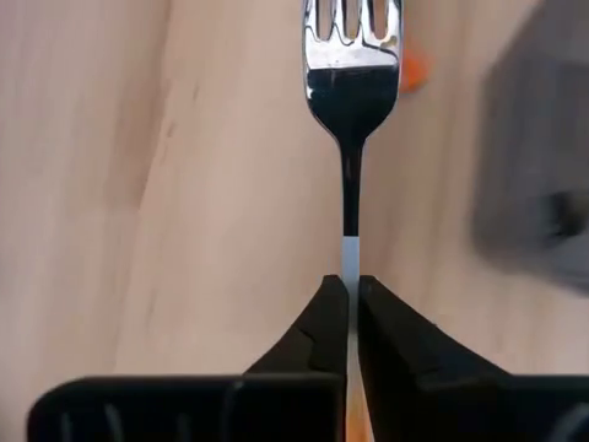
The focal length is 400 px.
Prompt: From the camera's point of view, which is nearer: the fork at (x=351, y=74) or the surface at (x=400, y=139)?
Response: fork at (x=351, y=74)

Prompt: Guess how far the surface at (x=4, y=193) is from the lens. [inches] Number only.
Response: 8.9

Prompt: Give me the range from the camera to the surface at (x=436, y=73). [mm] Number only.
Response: 221

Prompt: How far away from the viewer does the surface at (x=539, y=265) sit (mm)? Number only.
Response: 208

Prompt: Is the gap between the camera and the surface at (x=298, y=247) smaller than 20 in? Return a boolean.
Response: True

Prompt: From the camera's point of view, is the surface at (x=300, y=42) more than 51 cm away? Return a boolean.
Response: False

